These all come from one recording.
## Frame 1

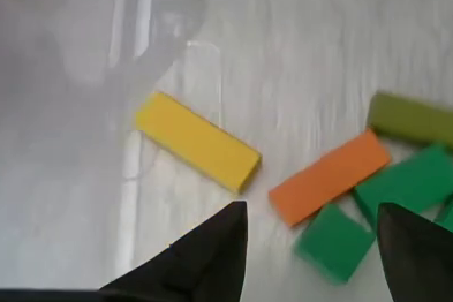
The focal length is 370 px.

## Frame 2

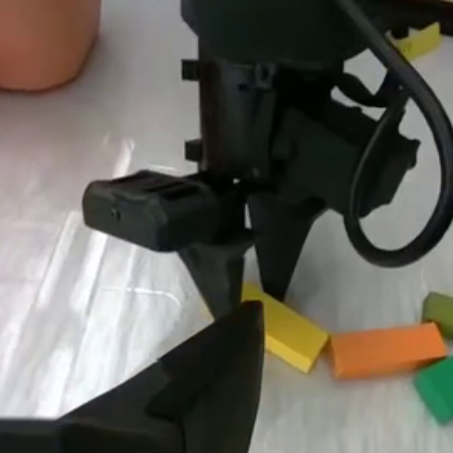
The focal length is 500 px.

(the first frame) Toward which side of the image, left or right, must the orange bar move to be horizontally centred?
Left
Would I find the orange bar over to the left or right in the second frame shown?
Right
